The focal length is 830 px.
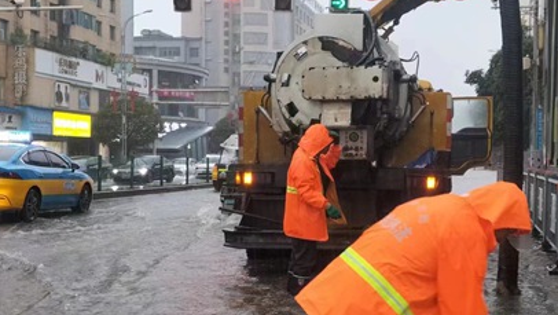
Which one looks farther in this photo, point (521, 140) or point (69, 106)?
point (69, 106)

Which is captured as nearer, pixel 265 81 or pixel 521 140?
pixel 521 140

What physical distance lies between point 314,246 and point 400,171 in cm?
168

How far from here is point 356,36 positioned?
30.4ft

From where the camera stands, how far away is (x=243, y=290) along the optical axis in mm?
8623

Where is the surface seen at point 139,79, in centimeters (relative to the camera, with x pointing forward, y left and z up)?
(6748, 1113, 628)

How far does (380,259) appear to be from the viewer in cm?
284

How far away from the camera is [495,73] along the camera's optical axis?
3410 cm

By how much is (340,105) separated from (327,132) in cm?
90

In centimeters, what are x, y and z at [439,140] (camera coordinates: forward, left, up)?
(948, -185, 19)

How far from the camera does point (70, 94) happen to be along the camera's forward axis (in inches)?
2173

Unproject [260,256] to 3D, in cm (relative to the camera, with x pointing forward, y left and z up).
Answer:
(1016, 22, -121)

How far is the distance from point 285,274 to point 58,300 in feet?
8.84

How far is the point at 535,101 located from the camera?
15588 mm

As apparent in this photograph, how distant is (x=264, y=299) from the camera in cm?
815

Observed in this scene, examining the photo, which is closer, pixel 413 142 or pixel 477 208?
pixel 477 208

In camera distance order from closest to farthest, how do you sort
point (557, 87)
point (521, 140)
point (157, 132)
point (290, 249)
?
point (521, 140), point (290, 249), point (557, 87), point (157, 132)

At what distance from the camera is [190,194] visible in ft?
90.2

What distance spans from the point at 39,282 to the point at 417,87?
4.70 meters

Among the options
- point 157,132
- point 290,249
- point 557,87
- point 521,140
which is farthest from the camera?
point 157,132

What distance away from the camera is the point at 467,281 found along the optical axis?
8.87 ft

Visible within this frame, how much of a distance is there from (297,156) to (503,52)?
86.4 inches

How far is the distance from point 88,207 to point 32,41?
34.6 m
